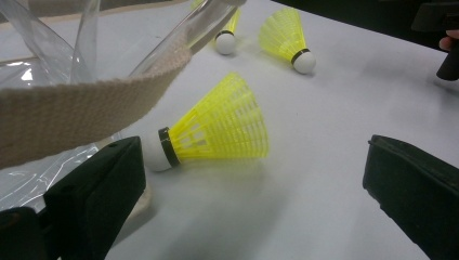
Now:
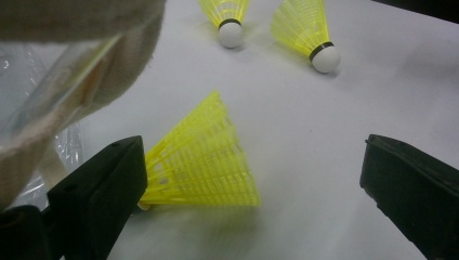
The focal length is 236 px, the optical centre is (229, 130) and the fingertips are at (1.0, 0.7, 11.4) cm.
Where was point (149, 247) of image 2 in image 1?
[183, 192]
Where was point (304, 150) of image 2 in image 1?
[294, 126]
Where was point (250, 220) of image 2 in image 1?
[258, 172]
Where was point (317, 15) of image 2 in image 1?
[296, 28]
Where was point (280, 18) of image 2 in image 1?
[267, 31]
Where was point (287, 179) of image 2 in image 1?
[283, 145]
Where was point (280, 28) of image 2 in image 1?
[267, 38]
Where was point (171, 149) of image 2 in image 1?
[203, 112]
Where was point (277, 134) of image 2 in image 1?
[271, 116]
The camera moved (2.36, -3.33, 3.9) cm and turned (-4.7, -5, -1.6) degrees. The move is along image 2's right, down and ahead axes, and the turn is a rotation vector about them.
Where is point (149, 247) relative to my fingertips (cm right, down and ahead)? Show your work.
In image 1: (183, 192)
Lens distortion: small
With the camera's turn undone = (183, 192) rotated by (4.7, 5, 1.6) degrees = (203, 170)
Parallax in y = 170 - 247 = -77 px
Pixels from centre = 170 - 130 = 40 px
Depth = (focal length * move down - pixels from centre * move ahead) / parallax = (236 * (-3.33) - 40 * 3.9) / (-77) = (-785.88 - 156) / (-77) = -941.88 / (-77) = 12.2 cm
Right of the camera = (x - centre x) * depth / focal length = (149 - 229) * 12.2 / 236 = -4.1 cm
Down from the camera = (y - centre y) * depth / focal length = (247 - 130) * 12.2 / 236 = 6.0 cm
Offset = (right, down, depth) - fingertips = (-4.1, 6.0, 12.2) - (1.0, 0.7, 11.4) = (-5.1, 5.3, 0.8) cm
Between the fingers? no
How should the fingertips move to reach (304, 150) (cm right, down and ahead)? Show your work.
In image 1: (294, 126)
Lens distortion: small
With the camera's turn undone = (294, 126) rotated by (4.7, 5, 1.6) degrees = (317, 108)
Parallax in y = 108 - 150 = -42 px
Pixels from centre = 108 - 130 = -22 px
Depth = (focal length * move down - pixels from centre * move ahead) / parallax = (236 * (-3.33) - (-22) * 3.9) / (-42) = (-785.88 - (-85.8)) / (-42) = -700.08 / (-42) = 16.7 cm
Right of the camera = (x - centre x) * depth / focal length = (304 - 229) * 16.7 / 236 = 5.3 cm
Down from the camera = (y - centre y) * depth / focal length = (150 - 130) * 16.7 / 236 = 1.4 cm
Offset = (right, down, depth) - fingertips = (5.3, 1.4, 16.7) - (1.0, 0.7, 11.4) = (4.3, 0.7, 5.3) cm
Between the fingers? no
